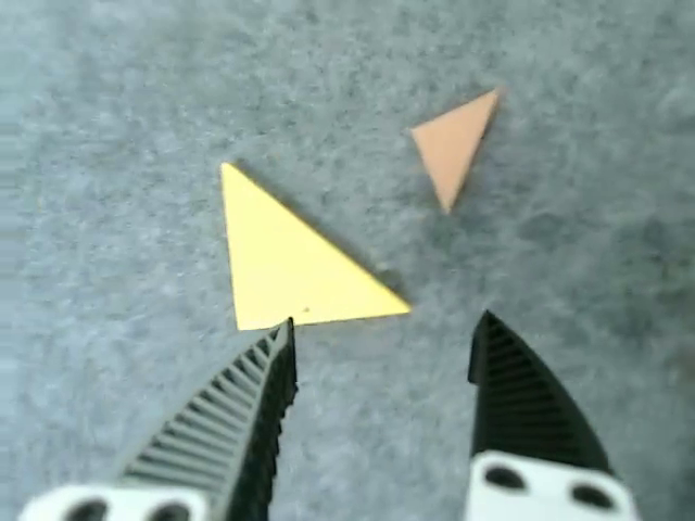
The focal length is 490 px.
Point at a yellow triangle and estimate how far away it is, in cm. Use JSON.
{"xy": [288, 266], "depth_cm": 19.1}
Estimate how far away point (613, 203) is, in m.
0.172
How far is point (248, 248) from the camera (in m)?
0.193
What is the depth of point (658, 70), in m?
0.163
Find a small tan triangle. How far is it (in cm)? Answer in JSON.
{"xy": [454, 141], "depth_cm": 17.7}
